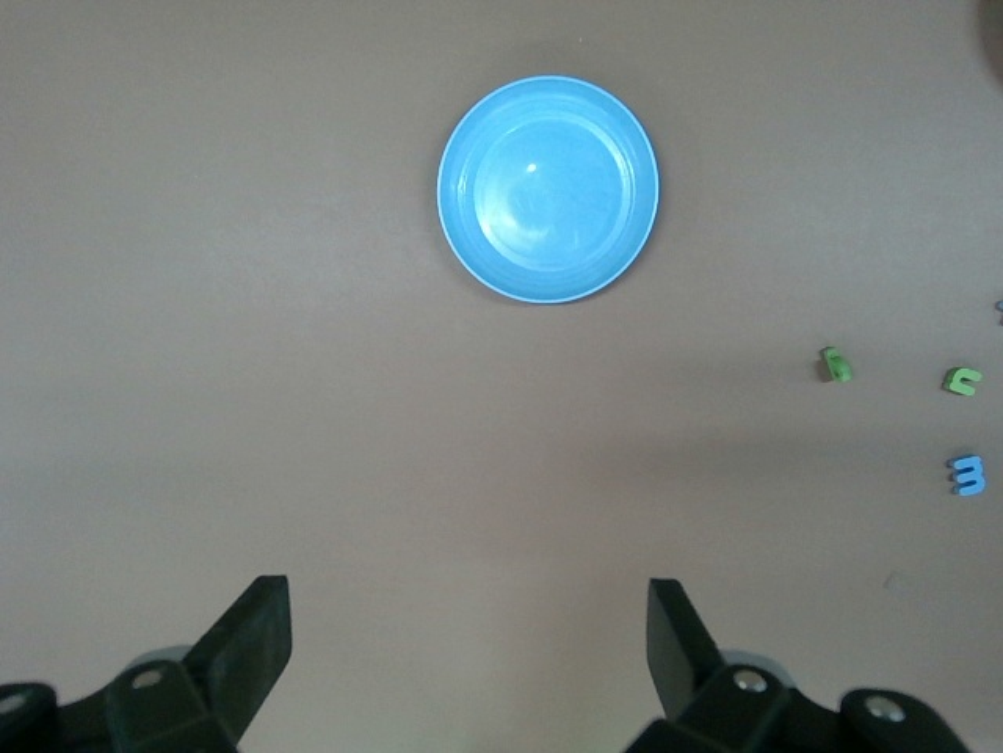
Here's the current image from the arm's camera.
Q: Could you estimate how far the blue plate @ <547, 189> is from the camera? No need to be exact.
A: I'd say 0.57 m.
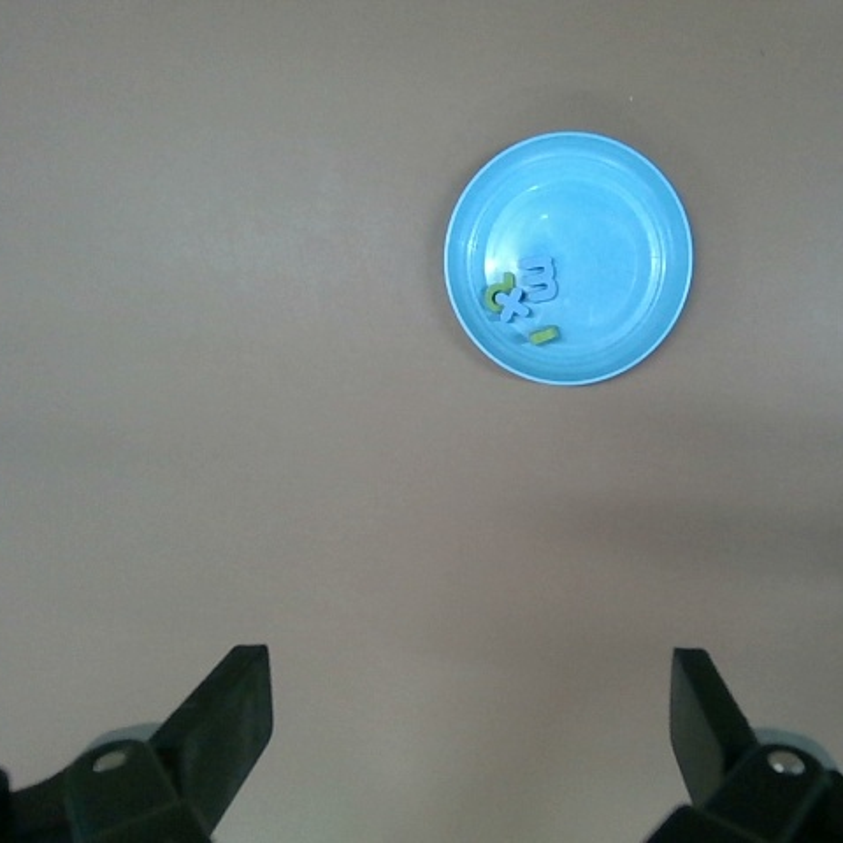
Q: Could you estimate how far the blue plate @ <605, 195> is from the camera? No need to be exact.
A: I'd say 0.56 m.
